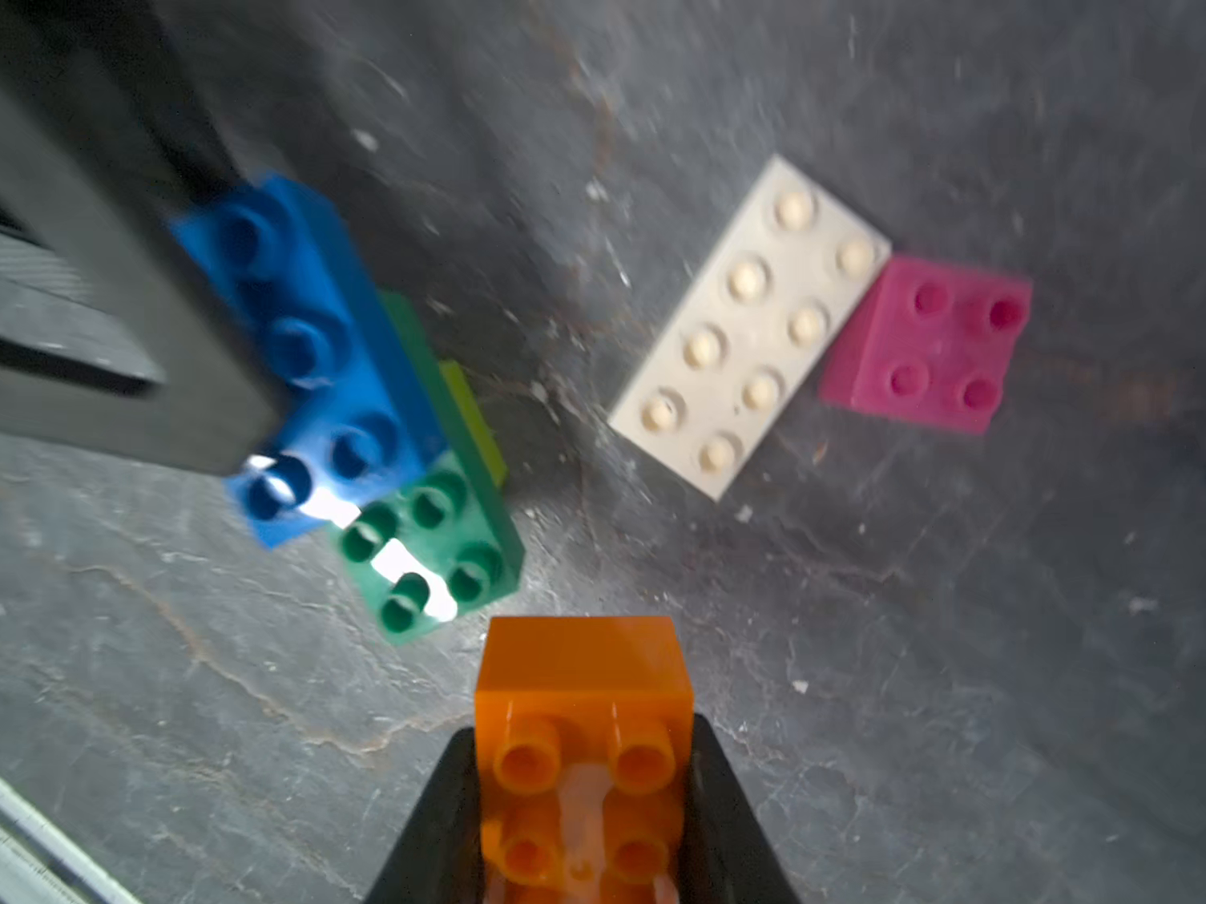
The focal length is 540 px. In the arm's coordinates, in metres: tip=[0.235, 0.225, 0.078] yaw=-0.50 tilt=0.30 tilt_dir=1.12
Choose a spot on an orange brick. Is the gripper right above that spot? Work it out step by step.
Orange brick: at (584, 666)
Going straight down, the gripper lands at: (571, 772)
Offset right in the picture ≈ 0.002 m
Offset up in the picture ≈ 0.025 m
Picture right, in the arm's axes = (cos(yaw), sin(yaw)) = (cos(-0.50), sin(-0.50)) = (0.878, -0.479)
Picture up, in the arm's axes = (-sin(yaw), cos(yaw)) = (0.479, 0.878)
Move = offset right × picture right + offset up × picture up = 0.002 × (0.878, -0.479) + 0.025 × (0.479, 0.878) = (0.014, 0.021) m
New position = tip + move = (0.235, 0.225) + (0.014, 0.021) = (0.249, 0.246) m
Distance to move = √(0.014² + 0.021²) = 0.025 m
Lined up (within 0.02 m)? 0.025 ≥ 0.02, so no
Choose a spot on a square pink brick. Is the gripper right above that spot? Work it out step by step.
Square pink brick: at (930, 345)
Going straight down, the gripper lands at: (571, 772)
Offset right in the picture ≈ 0.081 m
Offset up in the picture ≈ 0.071 m
Picture right, in the arm's axes = (cos(yaw), sin(yaw)) = (cos(-0.50), sin(-0.50)) = (0.878, -0.479)
Picture up, in the arm's axes = (-sin(yaw), cos(yaw)) = (0.479, 0.878)
Move = offset right × picture right + offset up × picture up = 0.081 × (0.878, -0.479) + 0.071 × (0.479, 0.878) = (0.105, 0.024) m
New position = tip + move = (0.235, 0.225) + (0.105, 0.024) = (0.340, 0.249) m
Distance to move = √(0.105² + 0.024²) = 0.108 m
Lined up (within 0.02 m)? 0.108 ≥ 0.02, so no
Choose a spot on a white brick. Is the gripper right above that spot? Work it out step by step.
White brick: at (748, 329)
Going straight down, the gripper lands at: (571, 772)
Offset right in the picture ≈ 0.039 m
Offset up in the picture ≈ 0.074 m
Picture right, in the arm's axes = (cos(yaw), sin(yaw)) = (cos(-0.50), sin(-0.50)) = (0.878, -0.479)
Picture up, in the arm's axes = (-sin(yaw), cos(yaw)) = (0.479, 0.878)
Move = offset right × picture right + offset up × picture up = 0.039 × (0.878, -0.479) + 0.074 × (0.479, 0.878) = (0.070, 0.046) m
New position = tip + move = (0.235, 0.225) + (0.070, 0.046) = (0.305, 0.271) m
Distance to move = √(0.070² + 0.046²) = 0.084 m
Lined up (within 0.02 m)? 0.084 ≥ 0.02, so no
